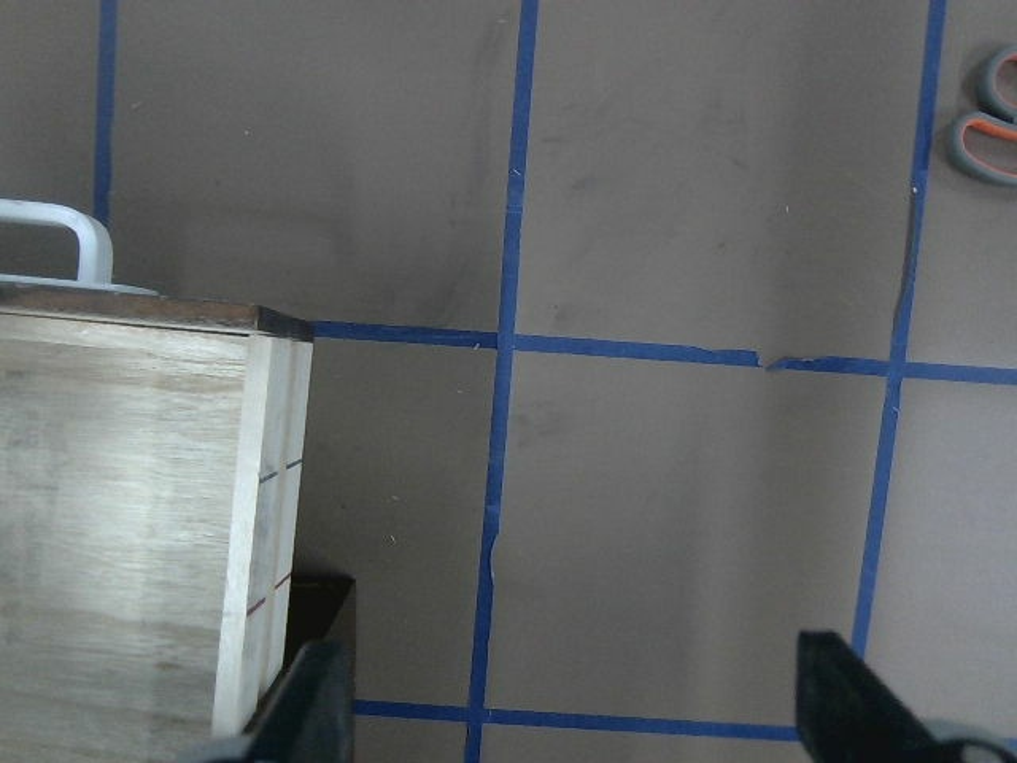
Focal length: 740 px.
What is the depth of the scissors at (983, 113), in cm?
44.0
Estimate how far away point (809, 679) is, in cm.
13.9
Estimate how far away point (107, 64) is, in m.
0.43
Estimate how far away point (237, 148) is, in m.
0.43
